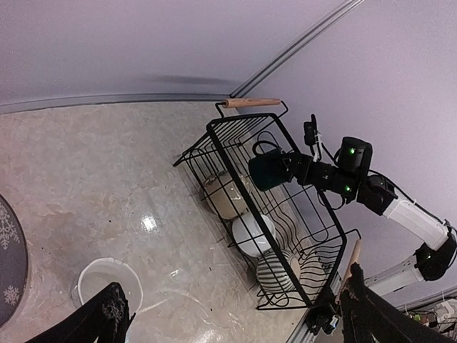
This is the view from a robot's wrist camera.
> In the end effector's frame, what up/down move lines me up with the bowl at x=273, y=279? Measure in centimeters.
down 32.2 centimeters
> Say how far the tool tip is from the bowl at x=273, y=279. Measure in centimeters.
43.2 centimeters
